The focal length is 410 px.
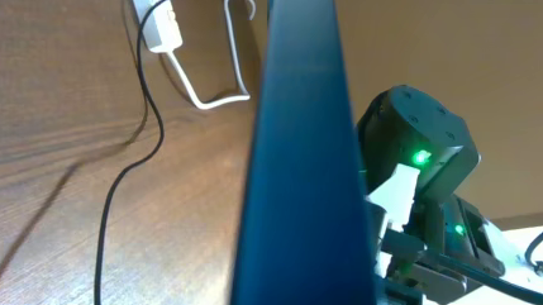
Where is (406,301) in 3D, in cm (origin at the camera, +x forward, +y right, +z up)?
(21.6, 7.2, -7.9)

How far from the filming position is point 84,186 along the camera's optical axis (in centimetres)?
41.1

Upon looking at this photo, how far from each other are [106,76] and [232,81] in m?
0.34

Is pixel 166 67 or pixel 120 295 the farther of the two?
pixel 166 67

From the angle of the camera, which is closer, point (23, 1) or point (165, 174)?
point (23, 1)

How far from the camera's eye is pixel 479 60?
808 millimetres

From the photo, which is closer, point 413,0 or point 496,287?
point 496,287

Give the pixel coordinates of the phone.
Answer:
(306, 139)

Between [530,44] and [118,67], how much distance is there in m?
0.77

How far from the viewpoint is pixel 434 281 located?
252 millimetres

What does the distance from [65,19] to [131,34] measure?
0.10m

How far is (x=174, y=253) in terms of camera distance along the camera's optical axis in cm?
52.0

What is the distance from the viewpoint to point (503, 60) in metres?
0.80

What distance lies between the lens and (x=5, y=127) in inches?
13.74

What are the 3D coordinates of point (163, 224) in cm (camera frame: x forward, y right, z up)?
(51.3, -12.8, -8.6)

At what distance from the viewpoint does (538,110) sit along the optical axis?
31.15 inches

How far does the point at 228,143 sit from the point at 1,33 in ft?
1.32

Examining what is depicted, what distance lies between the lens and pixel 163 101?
564 millimetres
